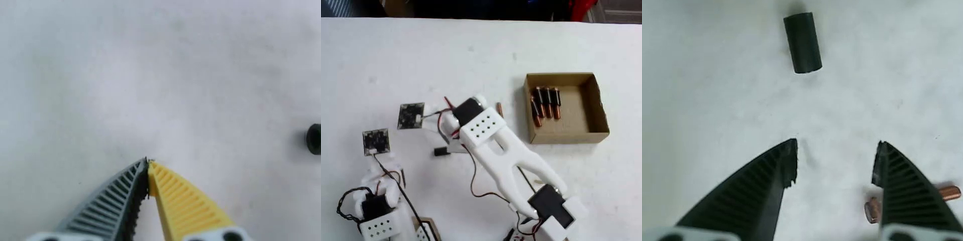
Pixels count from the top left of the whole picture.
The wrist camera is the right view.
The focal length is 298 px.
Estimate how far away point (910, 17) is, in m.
0.190
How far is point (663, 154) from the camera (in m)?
0.199
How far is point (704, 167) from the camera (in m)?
0.205
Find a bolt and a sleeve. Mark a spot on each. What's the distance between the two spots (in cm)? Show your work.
Bolt: pixel (948, 192), depth ≈ 22.4 cm
Sleeve: pixel (802, 42), depth ≈ 17.4 cm
Difference across the image ≈ 14.8 cm
Depth difference = 22.4 - 17.4 = 5.0 cm
Straight-line distance = sqrt(difference across the image^2 + depth difference^2) = sqrt(14.8^2 + 5.0^2) = 15.6 cm
